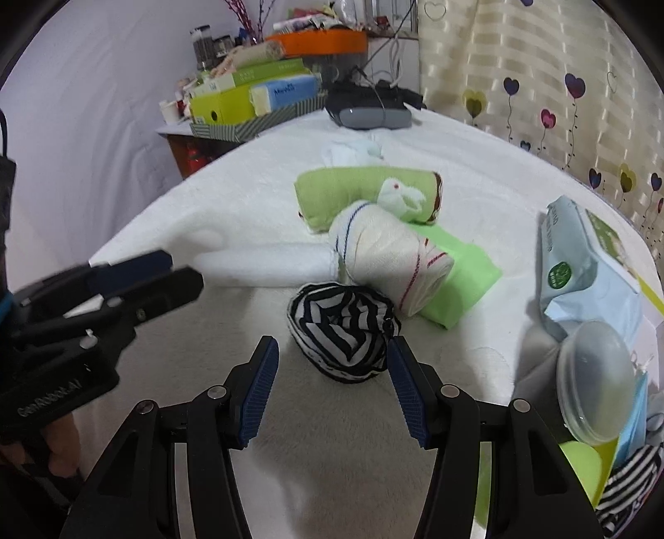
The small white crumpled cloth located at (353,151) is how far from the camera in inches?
Roughly 8.7 inches
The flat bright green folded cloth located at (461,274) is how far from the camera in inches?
Roughly 6.8 inches
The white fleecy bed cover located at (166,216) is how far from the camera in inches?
Roughly 10.1 inches
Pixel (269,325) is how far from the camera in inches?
Roughly 6.4 inches
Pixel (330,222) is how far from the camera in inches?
Roughly 7.5 inches
